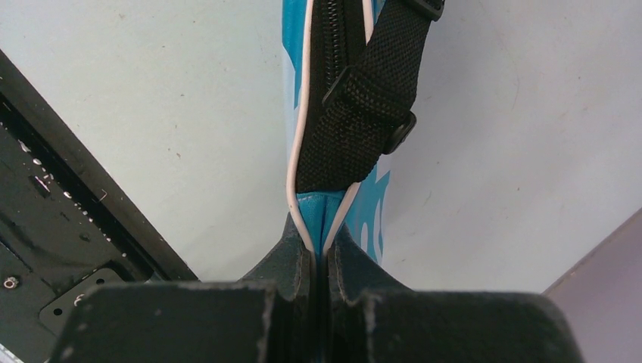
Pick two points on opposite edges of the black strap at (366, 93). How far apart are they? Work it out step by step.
Real span: about 2.8 cm
Edge pixels: (339, 76), (414, 124)
Apparent span = sqrt((414 - 339)^2 + (124 - 76)^2) = 89 px
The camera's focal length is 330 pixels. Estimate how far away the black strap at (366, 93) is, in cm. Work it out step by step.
Distance = focal length * real span / apparent span = 330 * 2.8 / 89 = 10.4 cm
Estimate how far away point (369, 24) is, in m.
0.11
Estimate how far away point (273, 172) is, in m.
0.31
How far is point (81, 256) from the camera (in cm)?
27.7
